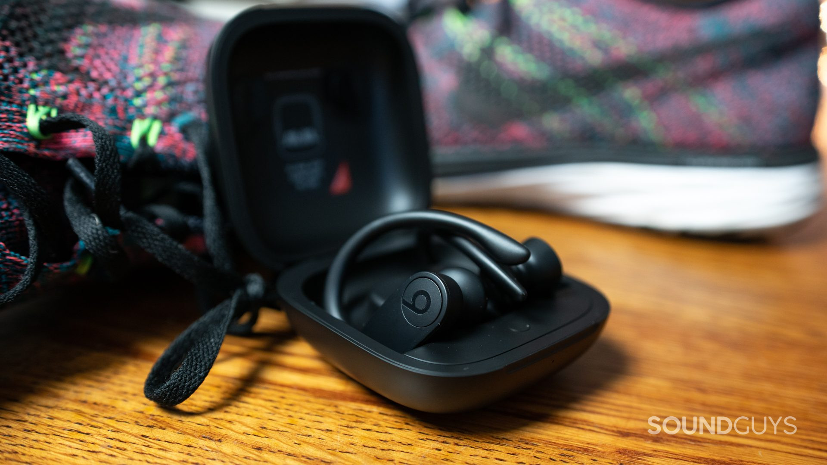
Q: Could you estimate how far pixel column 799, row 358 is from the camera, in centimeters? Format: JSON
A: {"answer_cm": 21.7}
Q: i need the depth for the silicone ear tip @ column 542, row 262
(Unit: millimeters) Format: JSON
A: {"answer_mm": 190}
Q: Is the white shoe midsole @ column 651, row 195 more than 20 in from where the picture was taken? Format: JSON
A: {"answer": false}
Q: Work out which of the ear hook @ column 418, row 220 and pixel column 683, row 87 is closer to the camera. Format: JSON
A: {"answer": "ear hook @ column 418, row 220"}
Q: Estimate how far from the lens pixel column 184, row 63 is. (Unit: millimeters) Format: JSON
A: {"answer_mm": 245}
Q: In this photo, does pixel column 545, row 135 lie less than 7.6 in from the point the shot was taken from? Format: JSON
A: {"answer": false}
